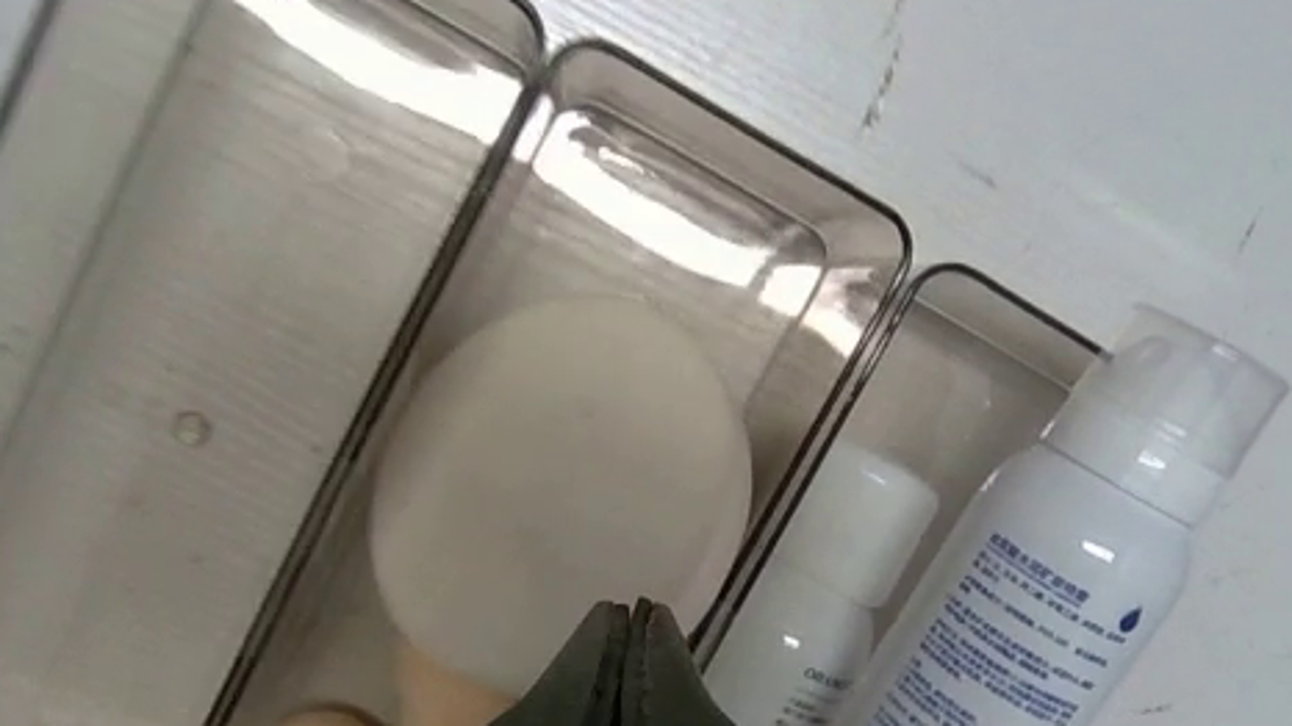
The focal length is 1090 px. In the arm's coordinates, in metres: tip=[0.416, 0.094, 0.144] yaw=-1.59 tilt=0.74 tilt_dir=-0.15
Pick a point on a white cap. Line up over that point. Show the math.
White cap: at (1165, 414)
Going straight down, the gripper lands at: (603, 531)
Gap right in the picture ≈ 0.101 m
Gap up in the picture ≈ 0.027 m
Picture right, in the arm's axes = (cos(yaw), sin(yaw)) = (cos(-1.59), sin(-1.59)) = (-0.019, -1.000)
Picture up, in the arm's axes = (-sin(yaw), cos(yaw)) = (1.000, -0.019)
Move = gap right × picture right + gap up × picture up = 0.101 × (-0.019, -1.000) + 0.027 × (1.000, -0.019) = (0.025, -0.102) m
Target = tip + move = (0.416, 0.094) + (0.025, -0.102) = (0.441, -0.008) m
Length of the move = √(0.025² + (-0.102)²) = 0.105 m
Already lined up (within 0.02 m)? 0.105 ≥ 0.02, so no
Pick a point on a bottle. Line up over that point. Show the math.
Bottle: at (1054, 574)
Going straight down, the gripper lands at: (603, 531)
Gap right in the picture ≈ 0.081 m
Gap up in the picture ≈ -0.002 m
Picture right, in the arm's axes = (cos(yaw), sin(yaw)) = (cos(-1.59), sin(-1.59)) = (-0.019, -1.000)
Picture up, in the arm's axes = (-sin(yaw), cos(yaw)) = (1.000, -0.019)
Move = gap right × picture right + gap up × picture up = 0.081 × (-0.019, -1.000) + (-0.002) × (1.000, -0.019) = (-0.004, -0.081) m
Target = tip + move = (0.416, 0.094) + (-0.004, -0.081) = (0.412, 0.013) m
Length of the move = √((-0.004)² + (-0.081)²) = 0.081 m
Already lined up (within 0.02 m)? 0.081 ≥ 0.02, so no
